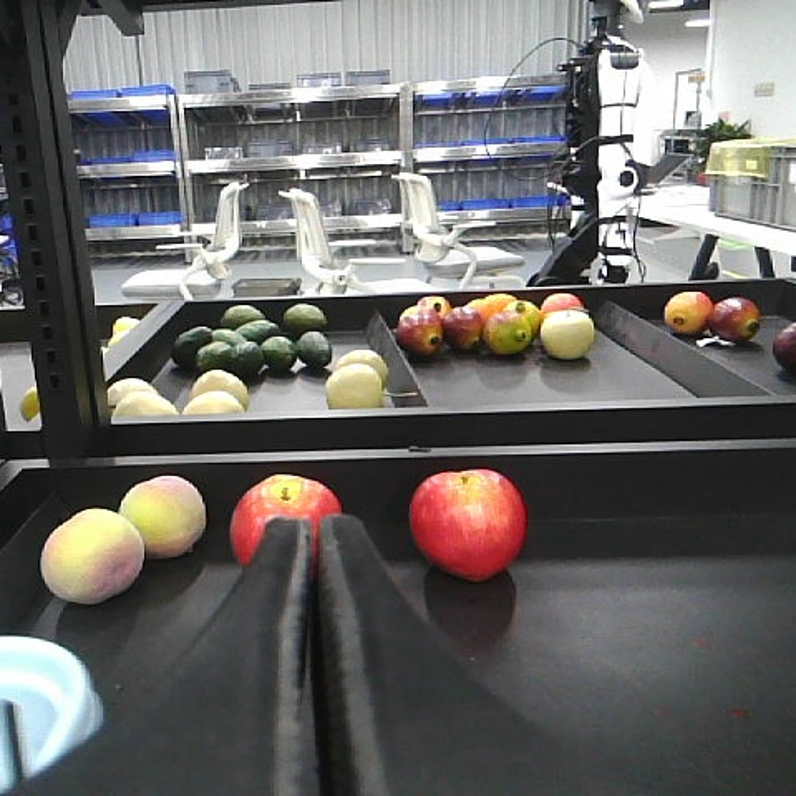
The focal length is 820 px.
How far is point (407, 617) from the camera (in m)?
0.088
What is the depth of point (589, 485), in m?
0.796
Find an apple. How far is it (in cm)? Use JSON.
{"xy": [468, 513], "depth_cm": 67.5}
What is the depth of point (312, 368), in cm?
135.1
